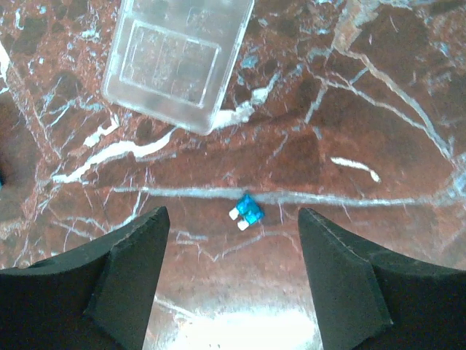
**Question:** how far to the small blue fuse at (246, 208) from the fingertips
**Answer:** The gap is 5.0 centimeters.

